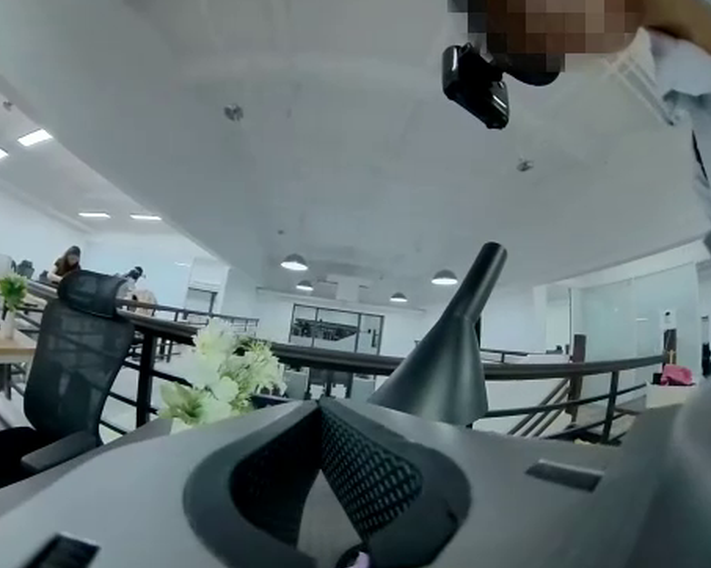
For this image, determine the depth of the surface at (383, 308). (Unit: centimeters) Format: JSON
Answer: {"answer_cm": 814}
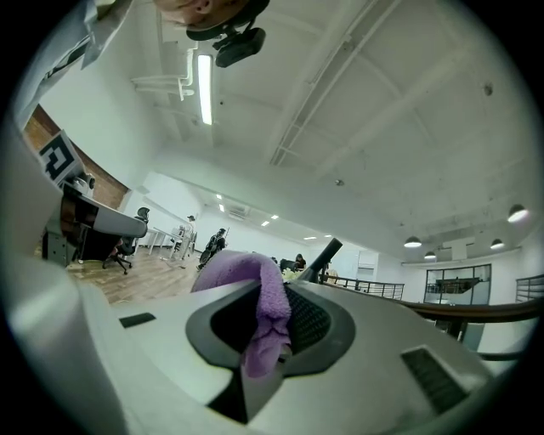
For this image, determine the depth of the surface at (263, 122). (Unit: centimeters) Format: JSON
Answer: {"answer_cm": 226}
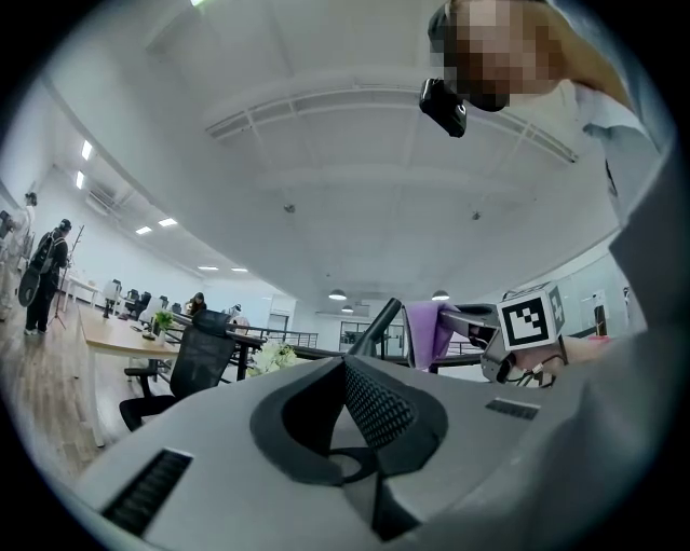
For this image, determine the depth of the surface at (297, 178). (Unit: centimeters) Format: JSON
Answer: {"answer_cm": 259}
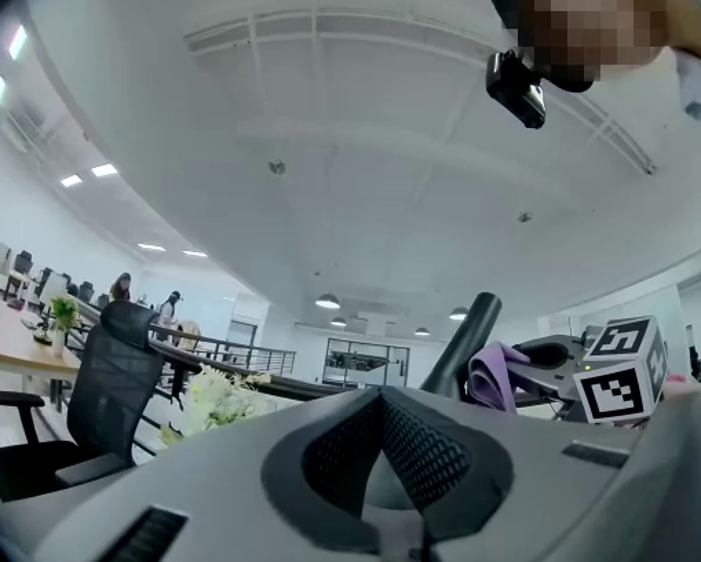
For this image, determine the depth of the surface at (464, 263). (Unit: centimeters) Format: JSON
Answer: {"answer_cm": 421}
